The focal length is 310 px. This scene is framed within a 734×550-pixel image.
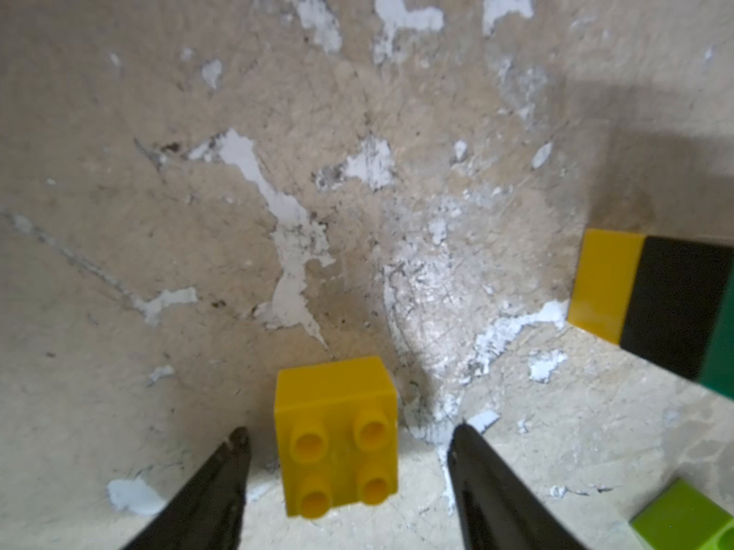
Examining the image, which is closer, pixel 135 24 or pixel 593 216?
pixel 135 24

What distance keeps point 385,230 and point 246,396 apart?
0.208 feet

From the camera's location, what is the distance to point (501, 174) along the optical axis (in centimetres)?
9.6

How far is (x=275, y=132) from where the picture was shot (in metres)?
0.079

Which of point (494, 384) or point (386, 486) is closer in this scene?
point (386, 486)

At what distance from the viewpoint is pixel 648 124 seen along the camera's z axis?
104mm

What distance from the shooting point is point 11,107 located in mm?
66

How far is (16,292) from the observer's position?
0.074m

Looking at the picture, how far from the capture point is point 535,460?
0.414ft

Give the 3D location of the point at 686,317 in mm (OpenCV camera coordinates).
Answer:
(83, 10, 83)

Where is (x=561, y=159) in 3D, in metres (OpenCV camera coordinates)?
(0.061, -0.034, 0.099)

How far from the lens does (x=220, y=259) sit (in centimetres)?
8.3

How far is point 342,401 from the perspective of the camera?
0.253 ft

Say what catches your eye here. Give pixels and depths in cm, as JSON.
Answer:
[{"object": "loose yellow brick", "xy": [335, 438], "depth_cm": 7.8}]

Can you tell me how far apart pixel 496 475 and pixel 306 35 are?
111 millimetres

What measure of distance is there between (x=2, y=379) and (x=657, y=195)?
0.206m

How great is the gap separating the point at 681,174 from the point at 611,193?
0.029 meters
